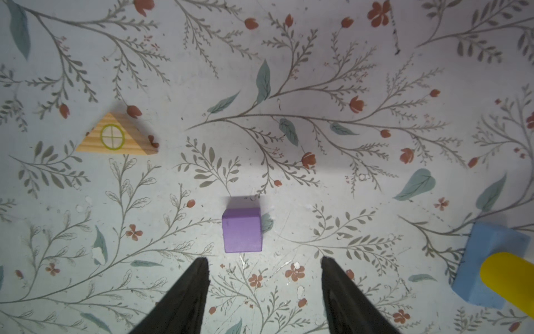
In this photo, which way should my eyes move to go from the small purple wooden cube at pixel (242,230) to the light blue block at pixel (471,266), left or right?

right

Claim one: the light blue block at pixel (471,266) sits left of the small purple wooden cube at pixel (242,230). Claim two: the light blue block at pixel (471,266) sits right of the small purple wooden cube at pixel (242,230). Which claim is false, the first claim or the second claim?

the first claim

